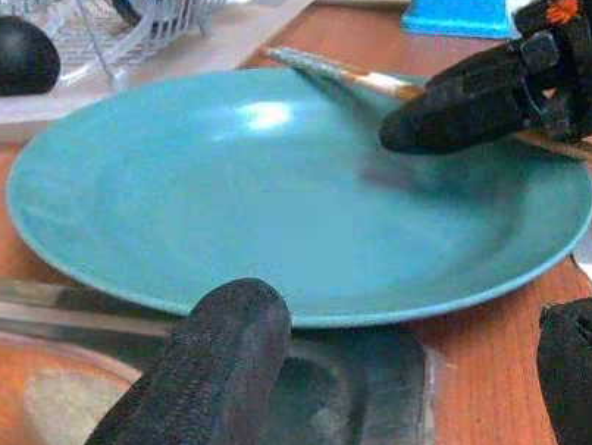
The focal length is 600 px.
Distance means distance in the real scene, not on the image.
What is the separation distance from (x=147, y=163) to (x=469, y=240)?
0.511ft

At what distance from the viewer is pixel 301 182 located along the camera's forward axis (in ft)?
0.965

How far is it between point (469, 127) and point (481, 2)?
0.409 meters

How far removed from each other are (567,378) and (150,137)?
25.7 centimetres

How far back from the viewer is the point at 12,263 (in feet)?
0.840

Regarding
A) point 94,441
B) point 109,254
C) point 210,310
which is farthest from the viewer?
point 109,254

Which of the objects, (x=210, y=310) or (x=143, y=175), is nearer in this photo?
(x=210, y=310)

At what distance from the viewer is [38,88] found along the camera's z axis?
0.360m

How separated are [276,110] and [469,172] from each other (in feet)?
0.380

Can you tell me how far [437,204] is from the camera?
10.61 inches

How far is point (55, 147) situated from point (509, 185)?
0.646 ft

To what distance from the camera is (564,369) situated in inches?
3.39

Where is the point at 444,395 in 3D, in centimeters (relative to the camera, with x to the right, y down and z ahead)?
(4.8, 5.7, 18.7)

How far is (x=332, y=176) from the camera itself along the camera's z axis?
0.297 meters

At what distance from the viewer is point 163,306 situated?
0.174 m

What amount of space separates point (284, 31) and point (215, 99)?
30.8 centimetres

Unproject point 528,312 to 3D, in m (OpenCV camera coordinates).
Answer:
(0.089, 0.034, 0.218)

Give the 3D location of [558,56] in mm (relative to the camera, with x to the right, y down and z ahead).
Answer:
(101, -64, 223)

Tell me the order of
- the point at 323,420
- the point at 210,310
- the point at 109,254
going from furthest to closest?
1. the point at 109,254
2. the point at 323,420
3. the point at 210,310

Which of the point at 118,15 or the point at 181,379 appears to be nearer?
the point at 181,379

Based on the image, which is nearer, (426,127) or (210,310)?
(210,310)

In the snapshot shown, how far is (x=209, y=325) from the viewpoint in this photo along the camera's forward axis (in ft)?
0.275

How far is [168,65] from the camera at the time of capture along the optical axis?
47.2cm
